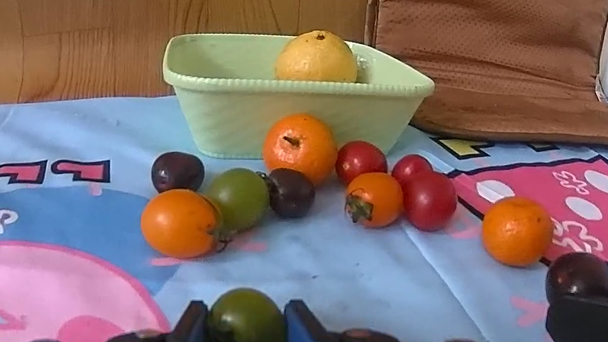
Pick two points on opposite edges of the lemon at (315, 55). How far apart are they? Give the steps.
Physical size ≈ 6.2 cm
Edges: (279, 55), (356, 57)
Size in pixels = sqrt((356 - 279)^2 + (57 - 55)^2) = 77 px
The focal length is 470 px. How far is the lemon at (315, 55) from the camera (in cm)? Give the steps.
Depth = focal length * physical size / size in pixels = 470 * 6.2 / 77 = 37.8 cm
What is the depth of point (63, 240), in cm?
20.8
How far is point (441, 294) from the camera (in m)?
0.192
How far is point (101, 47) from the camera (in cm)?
40.3
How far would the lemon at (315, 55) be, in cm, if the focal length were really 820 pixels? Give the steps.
Depth = focal length * physical size / size in pixels = 820 * 6.2 / 77 = 66.0 cm
